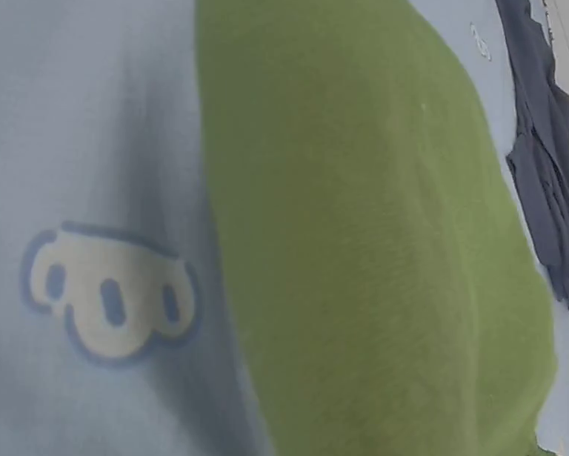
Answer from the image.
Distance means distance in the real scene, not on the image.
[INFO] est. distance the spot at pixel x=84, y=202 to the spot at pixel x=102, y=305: 29 mm
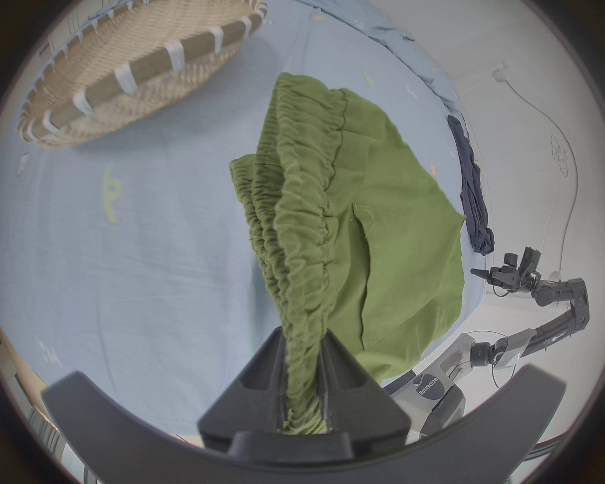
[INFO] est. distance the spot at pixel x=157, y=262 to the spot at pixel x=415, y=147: 420 mm
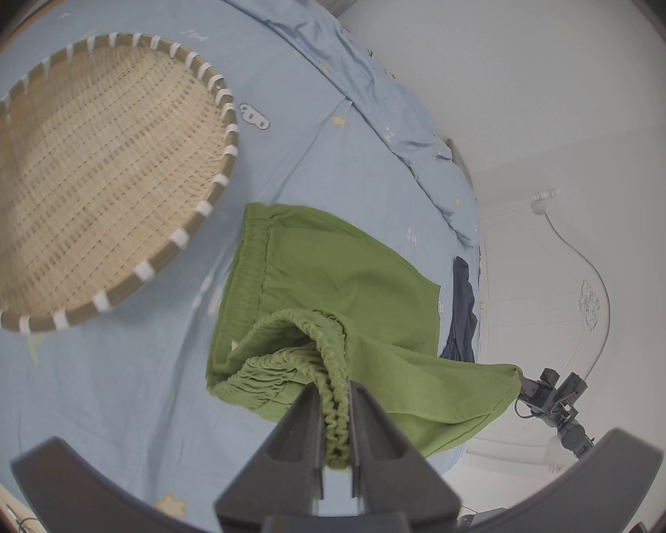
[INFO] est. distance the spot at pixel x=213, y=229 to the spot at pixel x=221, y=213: 20 mm
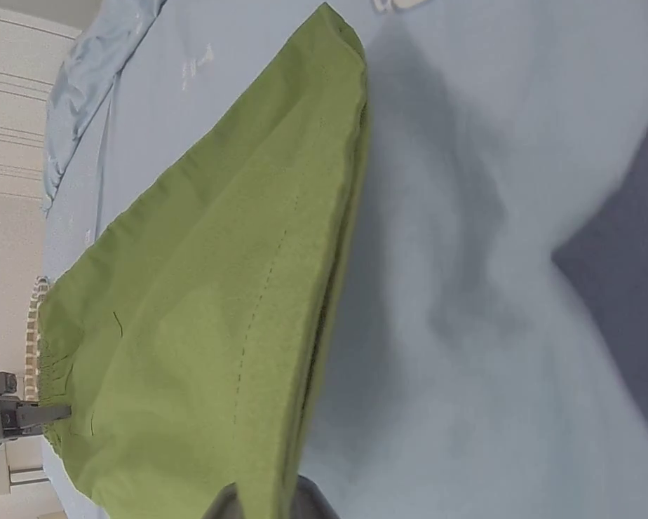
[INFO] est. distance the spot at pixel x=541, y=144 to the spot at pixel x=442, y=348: 82 mm
